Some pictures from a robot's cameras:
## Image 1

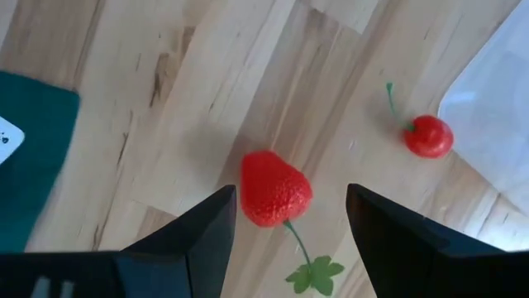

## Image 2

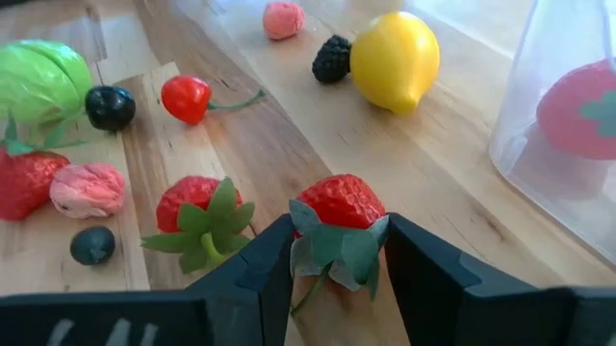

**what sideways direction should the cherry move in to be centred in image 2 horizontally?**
right

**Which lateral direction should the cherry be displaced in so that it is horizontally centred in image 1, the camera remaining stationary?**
left

